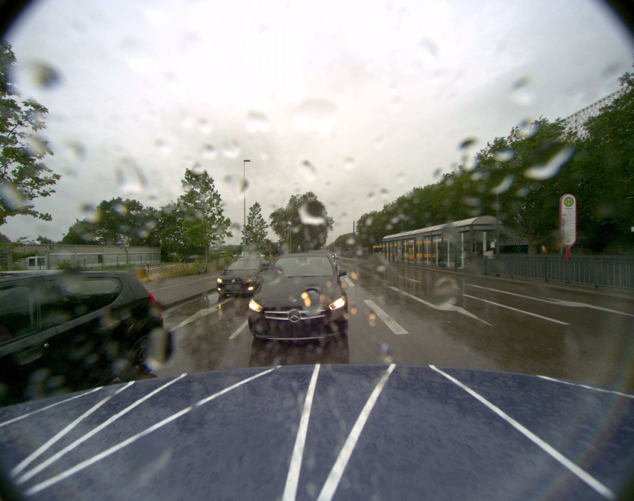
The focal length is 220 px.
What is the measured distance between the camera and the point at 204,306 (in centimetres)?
731

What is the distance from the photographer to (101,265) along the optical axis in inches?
1592

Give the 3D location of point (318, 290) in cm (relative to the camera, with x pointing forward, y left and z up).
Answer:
(414, 0, -70)

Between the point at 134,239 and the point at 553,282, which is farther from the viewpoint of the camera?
the point at 134,239

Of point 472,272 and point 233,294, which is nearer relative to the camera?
point 233,294

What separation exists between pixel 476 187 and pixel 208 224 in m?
36.1

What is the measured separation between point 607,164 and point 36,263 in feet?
230

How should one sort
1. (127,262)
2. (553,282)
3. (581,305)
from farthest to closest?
(127,262) > (553,282) > (581,305)

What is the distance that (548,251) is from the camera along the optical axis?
55.6m

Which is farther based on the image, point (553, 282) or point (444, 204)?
point (444, 204)

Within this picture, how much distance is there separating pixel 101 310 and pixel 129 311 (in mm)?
363

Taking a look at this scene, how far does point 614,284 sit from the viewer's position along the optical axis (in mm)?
6268

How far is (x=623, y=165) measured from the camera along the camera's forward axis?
21109 mm

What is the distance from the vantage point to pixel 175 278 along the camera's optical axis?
13754mm

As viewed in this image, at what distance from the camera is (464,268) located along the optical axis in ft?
51.6

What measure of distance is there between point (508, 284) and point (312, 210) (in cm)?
4898

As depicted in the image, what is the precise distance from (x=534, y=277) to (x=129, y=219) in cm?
7605

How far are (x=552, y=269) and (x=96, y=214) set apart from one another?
252 feet

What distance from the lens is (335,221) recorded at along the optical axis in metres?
63.4

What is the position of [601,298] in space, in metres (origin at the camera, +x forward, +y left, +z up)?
(6.24, -7.94, -1.26)

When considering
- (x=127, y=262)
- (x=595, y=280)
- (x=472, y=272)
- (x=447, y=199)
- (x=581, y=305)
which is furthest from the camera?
(x=127, y=262)

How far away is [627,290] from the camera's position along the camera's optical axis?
600cm

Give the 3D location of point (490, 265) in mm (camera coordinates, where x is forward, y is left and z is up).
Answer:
(10775, -8350, -620)
